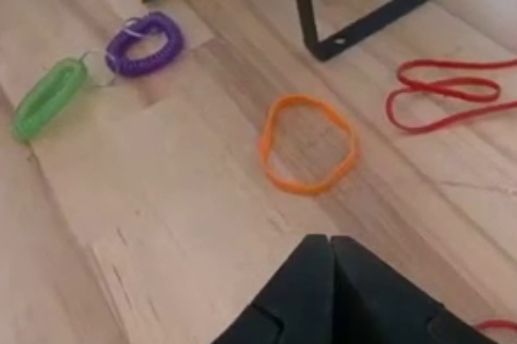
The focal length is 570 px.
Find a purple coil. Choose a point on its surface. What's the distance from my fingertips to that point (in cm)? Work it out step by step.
Where the fingertips would meet: pixel (339, 257), depth ~ 10.9 cm
Purple coil: pixel (131, 68), depth ~ 36.0 cm
Forward = object depth - fingertip depth = 36.0 - 10.9 = 25.1 cm
Right of the fingertips ~ -10.7 cm
Down from the fingertips ~ -7.7 cm
Straight-line distance = sqrt(forward**2 + right**2 + down**2) = sqrt(25.1**2 + (-10.7)**2 + (-7.7)**2) = 28.4 cm
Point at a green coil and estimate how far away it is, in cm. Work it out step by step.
Pixel: (53, 93)
Edges: (15, 130), (83, 62)
Apparent span = sqrt((83 - 15)**2 + (130 - 62)**2) = 96 px
Physical span ~ 5.9 cm
Depth = focal length * physical span / apparent span = 570 * 5.9 / 96 = 35.0 cm
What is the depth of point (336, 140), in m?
0.306
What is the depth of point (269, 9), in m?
0.379
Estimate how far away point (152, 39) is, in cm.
37.9
